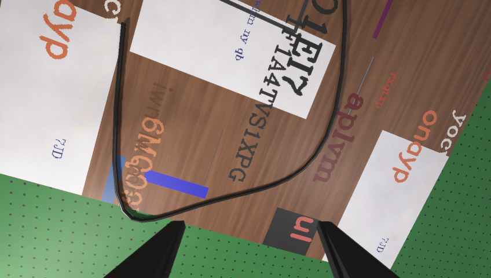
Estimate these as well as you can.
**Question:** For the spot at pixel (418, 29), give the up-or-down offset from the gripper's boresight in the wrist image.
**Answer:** Measured in the wrist cam image, the spot at pixel (418, 29)'s vertical distance from the end effector's aim line is 3.5 in up.

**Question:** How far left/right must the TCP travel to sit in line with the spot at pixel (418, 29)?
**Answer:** The side-to-side move that centers the gripper on the spot at pixel (418, 29) is 6.4 in to the right.

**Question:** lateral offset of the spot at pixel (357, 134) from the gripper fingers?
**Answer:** Centering the tool tip on the spot at pixel (357, 134) calls for a sideways translation of 4.4 in to the right.

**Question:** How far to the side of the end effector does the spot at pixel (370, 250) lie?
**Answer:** The arm's lateral step to align the jaws with the spot at pixel (370, 250) is 5.6 in to the right.

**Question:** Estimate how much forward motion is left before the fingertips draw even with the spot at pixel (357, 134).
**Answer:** For the fingertips to be even with the spot at pixel (357, 134), the arm must advance 4.5 in.

